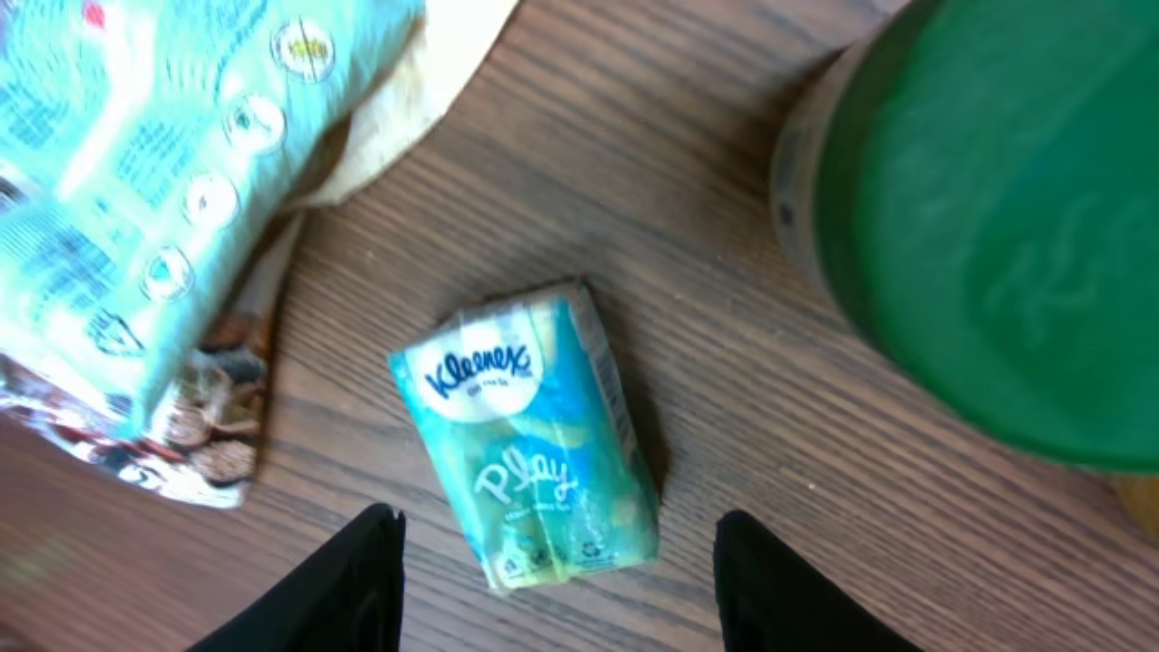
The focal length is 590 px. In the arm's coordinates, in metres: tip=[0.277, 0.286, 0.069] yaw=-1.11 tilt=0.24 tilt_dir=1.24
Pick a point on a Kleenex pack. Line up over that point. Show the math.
Kleenex pack: at (509, 381)
Going straight down, the gripper lands at: (612, 409)
Gap right in the image ≈ -0.026 m
Gap up in the image ≈ 0.007 m
Image right, in the arm's axes = (cos(yaw), sin(yaw)) = (cos(-1.11), sin(-1.11)) = (0.445, -0.896)
Image up, in the arm's axes = (-sin(yaw), cos(yaw)) = (0.896, 0.445)
Move = gap right × image right + gap up × image up = -0.026 × (0.445, -0.896) + 0.007 × (0.896, 0.445) = (-0.005, 0.026) m
Goal = tip + move = (0.277, 0.286) + (-0.005, 0.026) = (0.272, 0.312) m
Distance to move = √((-0.005)² + 0.026²) = 0.026 m
Lined up already (within 0.02 m)? 0.026 ≥ 0.02, so no
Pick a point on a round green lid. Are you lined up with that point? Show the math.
Round green lid: at (987, 191)
Going straight down, the gripper lands at: (612, 409)
Gap right in the image ≈ 0.047 m
Gap up in the image ≈ 0.056 m
Image right, in the arm's axes = (cos(yaw), sin(yaw)) = (cos(-1.11), sin(-1.11)) = (0.445, -0.896)
Image up, in the arm's axes = (-sin(yaw), cos(yaw)) = (0.896, 0.445)
Move = gap right × image right + gap up × image up = 0.047 × (0.445, -0.896) + 0.056 × (0.896, 0.445) = (0.071, -0.017) m
Goal = tip + move = (0.277, 0.286) + (0.071, -0.017) = (0.348, 0.269) m
Distance to move = √(0.071² + (-0.017)²) = 0.073 m
Lined up (within 0.02 m)? 0.073 ≥ 0.02, so no
